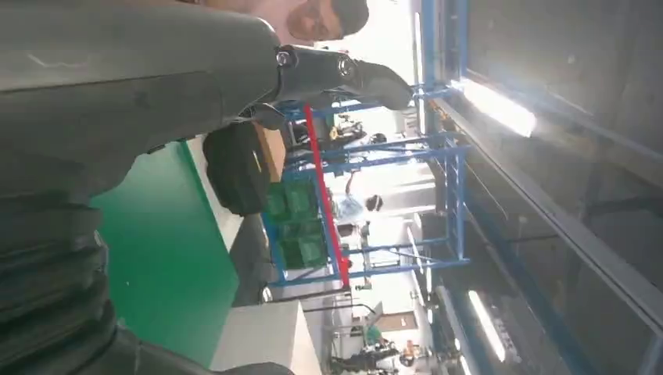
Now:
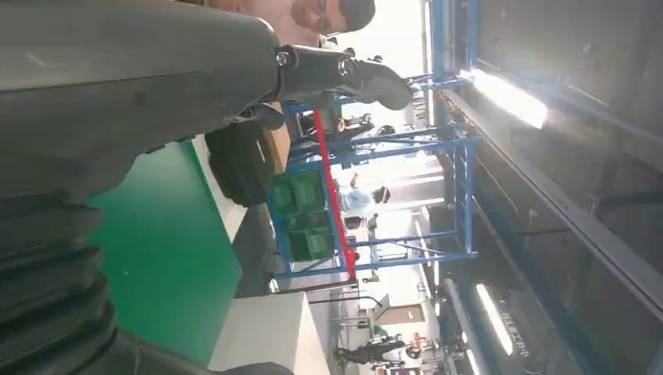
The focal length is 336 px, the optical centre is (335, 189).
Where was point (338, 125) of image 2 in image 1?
[330, 133]
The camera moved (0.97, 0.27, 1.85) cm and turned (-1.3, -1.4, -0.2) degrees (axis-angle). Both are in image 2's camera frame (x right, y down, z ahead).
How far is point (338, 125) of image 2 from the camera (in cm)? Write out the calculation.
In image 1: (330, 133)
Lens distortion: small
With the camera's turn undone = (330, 133) rotated by (1.3, 1.4, 0.2) degrees = (338, 125)
Disparity in x = 338 - 338 = 0 px, too small to triangulate
Depth: about 323.8 cm
